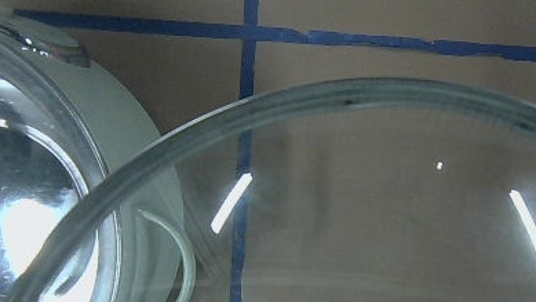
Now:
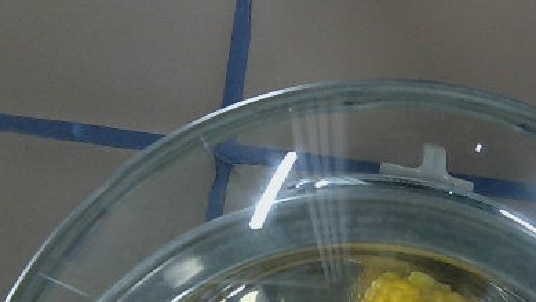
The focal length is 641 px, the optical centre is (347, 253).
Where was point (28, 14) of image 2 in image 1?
out of view
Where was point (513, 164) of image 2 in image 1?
[128, 4]
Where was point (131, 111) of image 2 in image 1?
out of view
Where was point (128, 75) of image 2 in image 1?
out of view
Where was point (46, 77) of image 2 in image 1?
out of view
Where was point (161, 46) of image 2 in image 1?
out of view
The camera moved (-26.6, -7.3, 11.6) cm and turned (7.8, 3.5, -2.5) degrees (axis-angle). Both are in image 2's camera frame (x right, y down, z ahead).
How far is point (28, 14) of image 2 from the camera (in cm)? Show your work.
In image 1: out of view, so can't triangulate
Depth by eye ≈ 33.5 cm
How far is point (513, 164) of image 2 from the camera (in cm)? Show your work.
In image 1: (128, 4)
Lens distortion: small
Corrected for the turn = (128, 4) rotated by (-7.8, -3.5, 2.5) degrees = (103, 86)
Disparity in x = 103 − 513 = -410 px
Pixels from centre = 103 − 347 = -244 px
Depth = (focal length × move right − pixels from centre × move ahead) / disparity = (641 × (-26.6) − (-244) × 11.6) / (-410) = (-17050.6 − (-2830.4)) / (-410) = -14220.2 / (-410) = 34.7 cm
